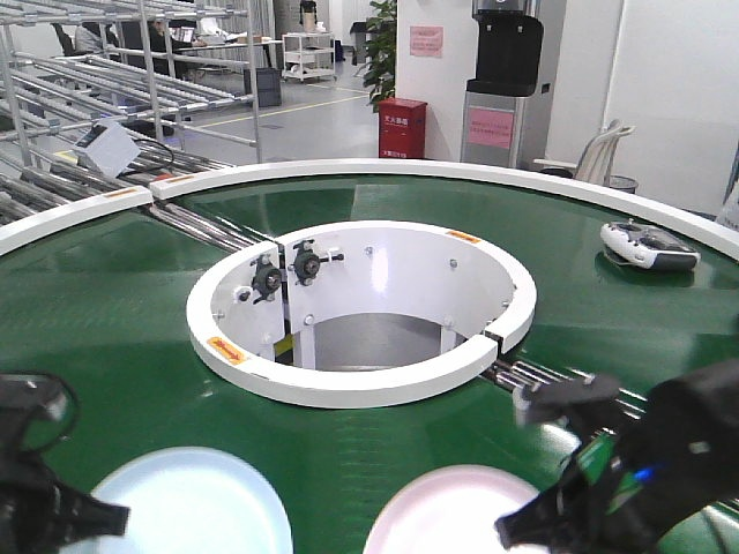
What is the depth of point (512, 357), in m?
0.922
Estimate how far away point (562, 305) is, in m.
1.068
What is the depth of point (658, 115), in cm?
332.0
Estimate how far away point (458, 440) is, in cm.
74.1
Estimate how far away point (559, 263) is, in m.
1.211
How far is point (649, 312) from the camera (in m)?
1.050
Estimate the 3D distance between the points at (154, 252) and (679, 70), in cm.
297.4
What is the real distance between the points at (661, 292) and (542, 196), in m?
0.600
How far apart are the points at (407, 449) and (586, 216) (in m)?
1.056
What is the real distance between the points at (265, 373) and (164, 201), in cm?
98.5
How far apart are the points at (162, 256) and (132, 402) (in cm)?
50.1
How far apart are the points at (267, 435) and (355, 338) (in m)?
1.588
